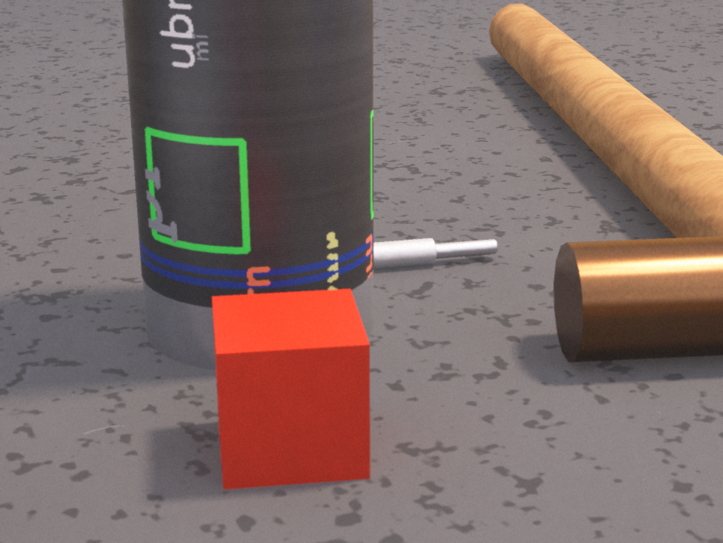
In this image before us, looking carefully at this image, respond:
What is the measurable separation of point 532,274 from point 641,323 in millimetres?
67

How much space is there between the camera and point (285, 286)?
28.3 cm

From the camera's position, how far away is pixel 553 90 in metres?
0.477

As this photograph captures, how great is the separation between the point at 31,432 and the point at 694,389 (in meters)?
0.139

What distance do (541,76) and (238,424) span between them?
293mm

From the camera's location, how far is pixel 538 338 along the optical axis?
30.5 cm

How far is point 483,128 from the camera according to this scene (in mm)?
485

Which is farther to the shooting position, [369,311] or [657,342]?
[369,311]

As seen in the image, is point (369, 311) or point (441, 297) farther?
point (441, 297)

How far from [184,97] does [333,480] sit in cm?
8.5

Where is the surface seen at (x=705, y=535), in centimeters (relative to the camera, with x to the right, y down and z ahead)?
(6.0, 4.6, 22.6)

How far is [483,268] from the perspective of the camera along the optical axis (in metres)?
0.349

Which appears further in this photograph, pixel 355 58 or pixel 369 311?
pixel 369 311

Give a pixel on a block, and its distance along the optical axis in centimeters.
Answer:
[291,388], 23.6 centimeters

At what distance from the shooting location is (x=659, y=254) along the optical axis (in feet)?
0.930

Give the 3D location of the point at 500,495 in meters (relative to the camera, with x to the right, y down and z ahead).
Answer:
(0.025, 0.041, 0.239)

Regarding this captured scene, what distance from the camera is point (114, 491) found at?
0.241 metres

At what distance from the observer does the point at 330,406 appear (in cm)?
23.8
